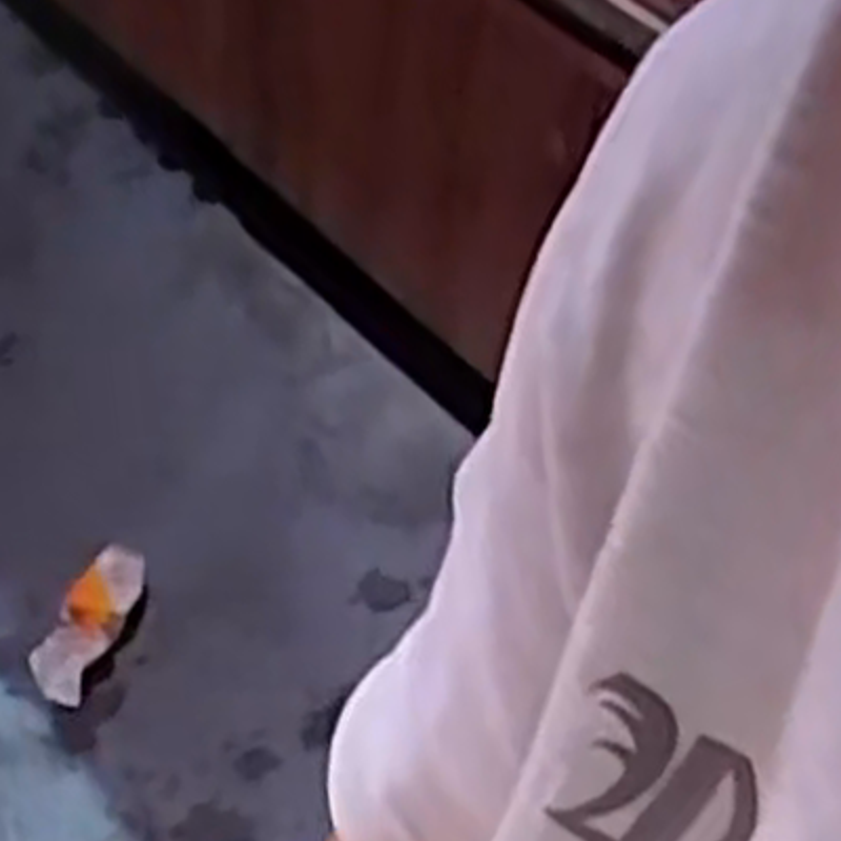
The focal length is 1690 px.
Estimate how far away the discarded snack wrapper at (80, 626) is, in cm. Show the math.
Endpoints: (132, 549), (47, 699)
Real size ≈ 17.9 cm
Size in the image = √((132 - 47)² + (699 - 549)²) = 172 px
Distance = focal length · real size / size in the image = 1690 · 17.9 / 172 = 175.9 cm
